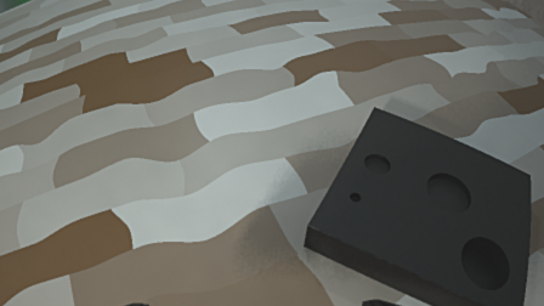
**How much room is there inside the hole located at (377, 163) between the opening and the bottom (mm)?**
3 millimetres

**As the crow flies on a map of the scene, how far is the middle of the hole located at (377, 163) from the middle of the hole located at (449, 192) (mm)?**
41 millimetres

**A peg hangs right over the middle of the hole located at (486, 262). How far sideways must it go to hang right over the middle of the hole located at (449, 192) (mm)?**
42 millimetres

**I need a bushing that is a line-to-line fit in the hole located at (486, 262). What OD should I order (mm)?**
28 millimetres

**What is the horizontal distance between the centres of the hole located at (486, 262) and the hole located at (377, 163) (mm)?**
74 millimetres

